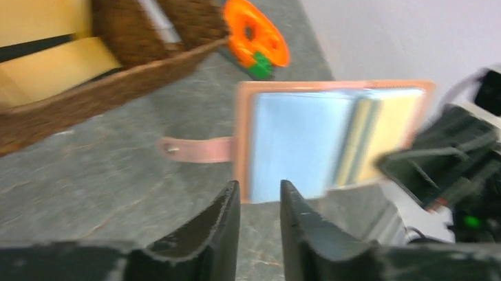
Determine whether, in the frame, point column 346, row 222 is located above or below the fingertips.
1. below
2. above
1
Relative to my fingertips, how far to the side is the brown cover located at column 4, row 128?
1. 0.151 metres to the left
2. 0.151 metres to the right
1
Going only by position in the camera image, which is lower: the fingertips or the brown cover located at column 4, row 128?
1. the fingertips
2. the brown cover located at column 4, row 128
1
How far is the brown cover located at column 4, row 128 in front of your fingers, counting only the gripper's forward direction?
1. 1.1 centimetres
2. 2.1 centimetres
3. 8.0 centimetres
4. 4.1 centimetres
4
